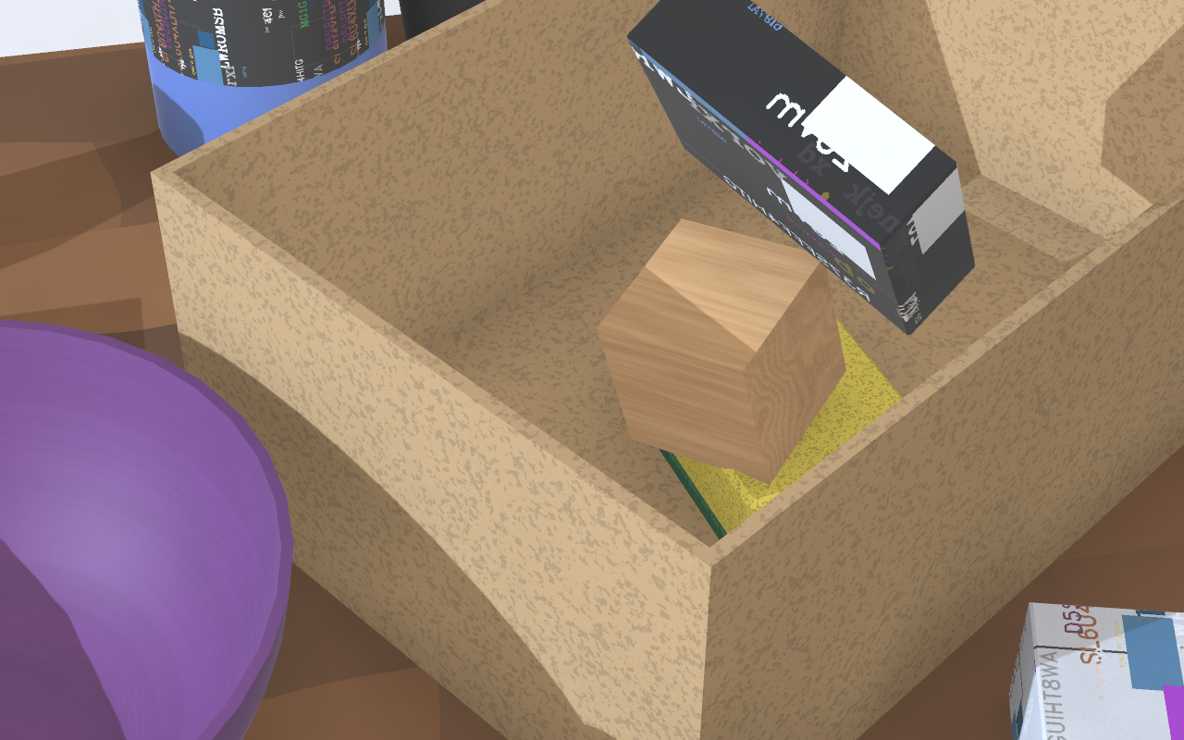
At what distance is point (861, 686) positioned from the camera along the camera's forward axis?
0.52 metres

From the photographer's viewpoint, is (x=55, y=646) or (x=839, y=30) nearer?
(x=55, y=646)

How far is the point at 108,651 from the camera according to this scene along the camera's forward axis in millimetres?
553

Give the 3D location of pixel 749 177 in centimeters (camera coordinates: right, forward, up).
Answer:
(4.2, 53.3, 5.1)

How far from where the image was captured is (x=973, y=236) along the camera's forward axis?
70.0 centimetres

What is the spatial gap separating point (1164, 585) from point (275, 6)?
347 mm

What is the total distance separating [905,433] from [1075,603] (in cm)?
14.1

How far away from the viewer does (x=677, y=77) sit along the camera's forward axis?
500mm

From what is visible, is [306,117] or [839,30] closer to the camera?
[306,117]

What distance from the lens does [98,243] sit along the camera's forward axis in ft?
2.29

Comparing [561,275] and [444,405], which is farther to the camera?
[561,275]

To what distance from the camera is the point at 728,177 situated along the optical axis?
55.8 centimetres

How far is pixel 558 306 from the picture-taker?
26.41 inches

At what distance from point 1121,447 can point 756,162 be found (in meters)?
0.15

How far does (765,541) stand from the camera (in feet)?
1.44

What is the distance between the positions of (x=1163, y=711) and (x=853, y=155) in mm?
159

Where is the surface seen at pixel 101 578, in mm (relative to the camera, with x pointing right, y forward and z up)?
(-138, 561, -58)
